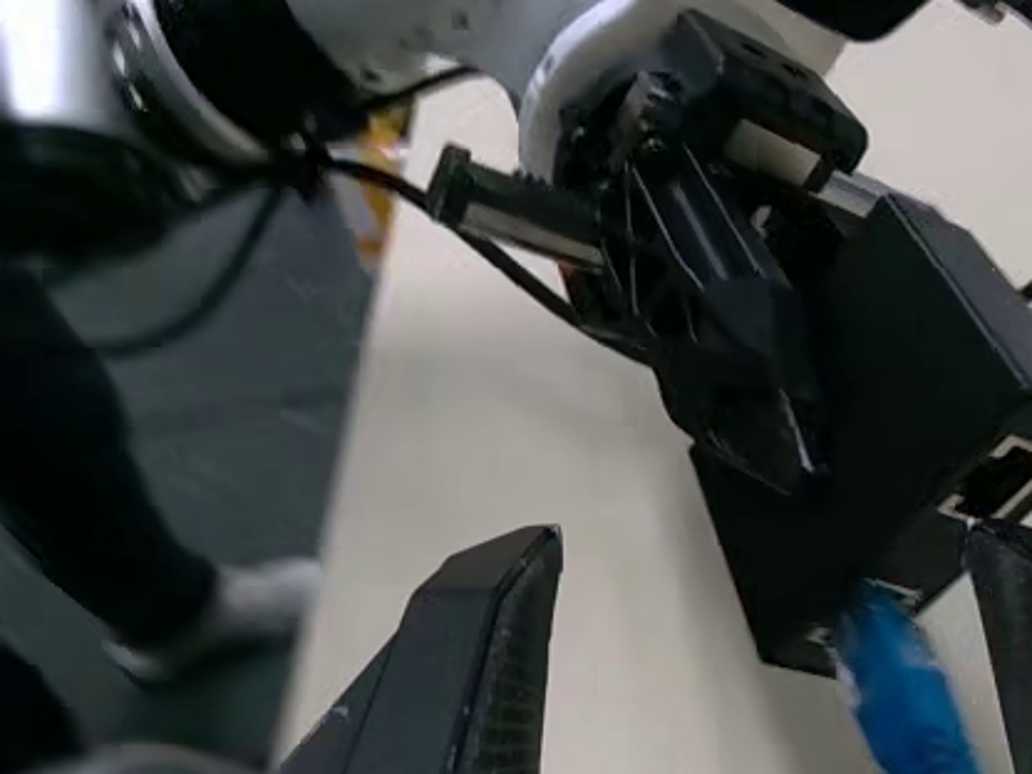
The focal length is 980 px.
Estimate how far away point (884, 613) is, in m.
0.139
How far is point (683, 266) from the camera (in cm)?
15.7
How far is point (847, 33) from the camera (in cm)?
18.4
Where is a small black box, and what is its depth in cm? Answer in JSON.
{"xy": [961, 410], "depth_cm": 12.1}
